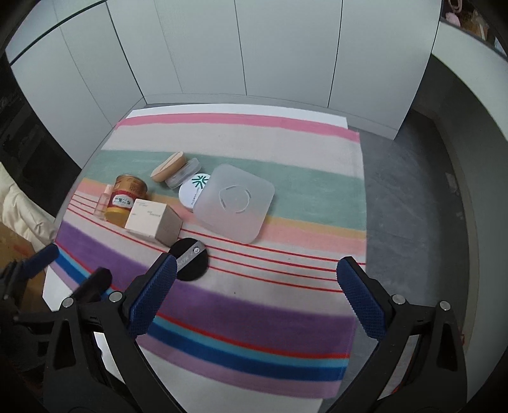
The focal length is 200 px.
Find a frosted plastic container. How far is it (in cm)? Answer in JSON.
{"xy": [233, 202], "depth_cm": 22.3}
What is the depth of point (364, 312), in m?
0.070
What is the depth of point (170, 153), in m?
0.320
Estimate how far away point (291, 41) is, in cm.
66.3
